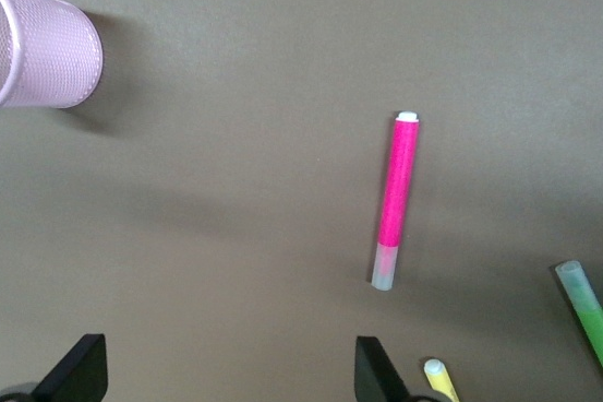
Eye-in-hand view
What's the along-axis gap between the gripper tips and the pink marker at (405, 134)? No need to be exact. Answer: 14cm
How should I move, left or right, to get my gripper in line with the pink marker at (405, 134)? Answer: right
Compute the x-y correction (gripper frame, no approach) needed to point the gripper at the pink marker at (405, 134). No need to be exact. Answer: 11cm to the right; 10cm up
